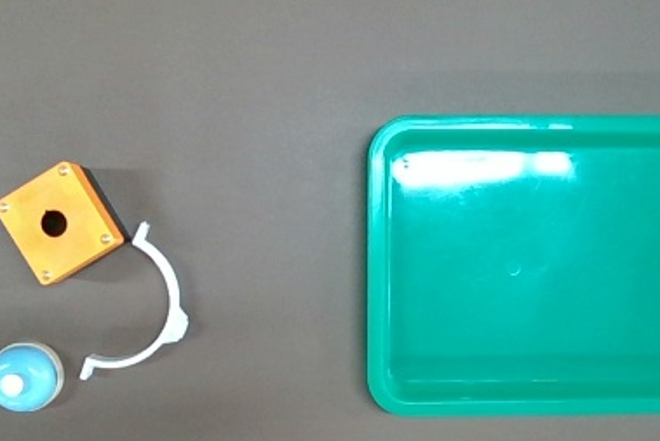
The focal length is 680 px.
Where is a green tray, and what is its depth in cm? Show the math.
Location: (554, 258)
Edges: (557, 117), (557, 412)
Size in pixels = 412 - 117 = 295 px
Physical size ≈ 25.9 cm
Depth = focal length * physical size / size in pixels = 680 * 25.9 / 295 = 59.7 cm
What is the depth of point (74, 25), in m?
0.591
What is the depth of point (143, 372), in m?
0.623
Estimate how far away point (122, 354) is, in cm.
62.1
